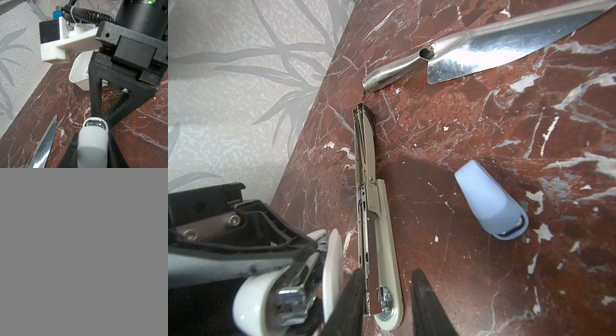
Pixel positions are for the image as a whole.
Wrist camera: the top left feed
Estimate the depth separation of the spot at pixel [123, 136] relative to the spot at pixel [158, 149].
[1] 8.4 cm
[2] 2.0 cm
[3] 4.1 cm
3
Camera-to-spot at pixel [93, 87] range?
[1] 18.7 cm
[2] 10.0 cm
2
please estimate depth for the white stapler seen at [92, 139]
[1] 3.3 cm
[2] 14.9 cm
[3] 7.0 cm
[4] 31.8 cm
3
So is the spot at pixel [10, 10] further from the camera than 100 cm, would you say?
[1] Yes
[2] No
2
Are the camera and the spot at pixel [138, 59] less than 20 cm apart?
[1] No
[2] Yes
2
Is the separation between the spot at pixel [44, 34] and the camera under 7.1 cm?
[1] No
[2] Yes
1
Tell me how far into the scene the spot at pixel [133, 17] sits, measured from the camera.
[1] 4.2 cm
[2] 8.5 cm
2
